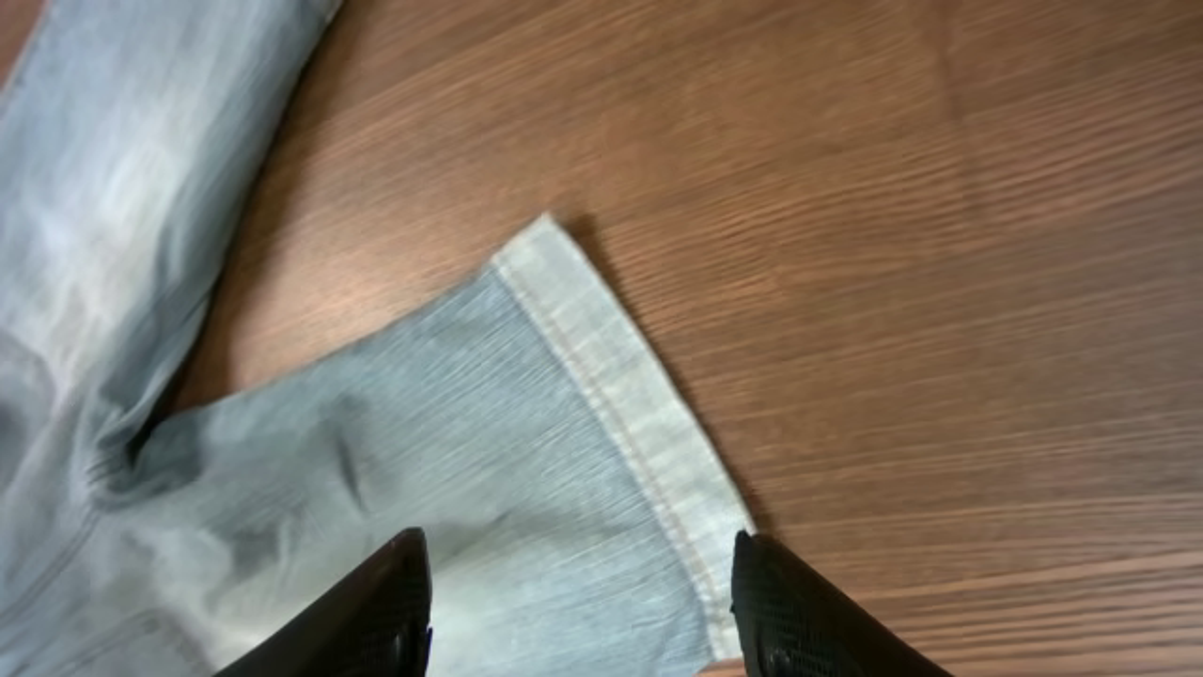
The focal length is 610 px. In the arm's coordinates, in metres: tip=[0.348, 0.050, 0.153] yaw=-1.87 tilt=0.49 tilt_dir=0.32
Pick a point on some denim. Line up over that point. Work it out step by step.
Denim: pixel (491, 425)
Where the gripper would land: (714, 409)
Error right in the image: about -0.103 m
Error up in the image: about -0.013 m
Image right, in the arm's axes = (cos(yaw), sin(yaw)) = (cos(-1.87), sin(-1.87)) = (-0.295, -0.956)
Image up, in the arm's axes = (-sin(yaw), cos(yaw)) = (0.956, -0.295)
Move = error right * image right + error up * image up = -0.103 * (-0.295, -0.956) + (-0.013) * (0.956, -0.295) = (0.018, 0.102) m
New position = tip + move = (0.348, 0.050) + (0.018, 0.102) = (0.366, 0.152) m
Length of the move = sqrt(0.018^2 + 0.102^2) = 0.104 m
Lined up already (within 0.02 m)? 0.104 >= 0.02, so no
